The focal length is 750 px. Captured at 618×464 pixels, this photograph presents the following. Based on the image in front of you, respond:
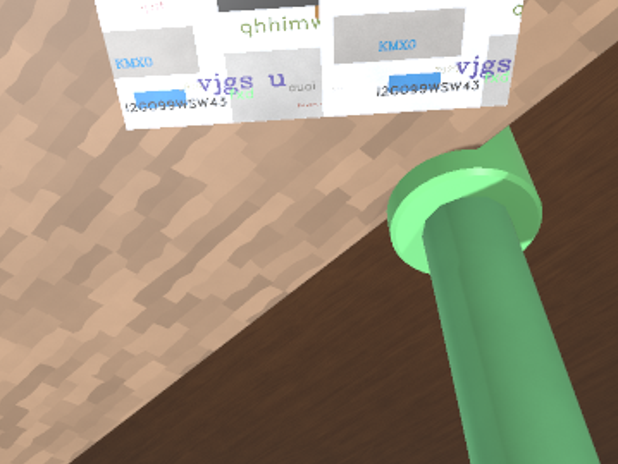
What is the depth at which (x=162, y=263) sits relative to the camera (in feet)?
1.60

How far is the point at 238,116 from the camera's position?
1.338ft

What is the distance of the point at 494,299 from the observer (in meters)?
0.37

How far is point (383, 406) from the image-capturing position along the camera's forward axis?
190.8 centimetres

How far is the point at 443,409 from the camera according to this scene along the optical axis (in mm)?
1930

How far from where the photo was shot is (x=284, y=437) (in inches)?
78.36

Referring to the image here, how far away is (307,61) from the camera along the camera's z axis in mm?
386

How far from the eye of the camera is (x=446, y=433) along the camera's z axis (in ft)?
6.59

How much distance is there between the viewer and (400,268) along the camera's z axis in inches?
61.34
